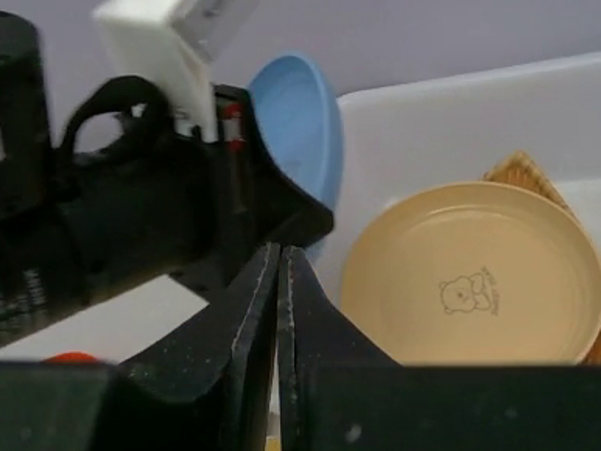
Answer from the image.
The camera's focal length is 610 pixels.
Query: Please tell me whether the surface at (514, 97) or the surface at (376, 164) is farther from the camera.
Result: The surface at (376, 164), I'd say.
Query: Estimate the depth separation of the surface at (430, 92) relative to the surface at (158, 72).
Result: The surface at (430, 92) sits 298 mm further back.
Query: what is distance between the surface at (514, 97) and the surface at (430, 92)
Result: Estimated: 72 mm.
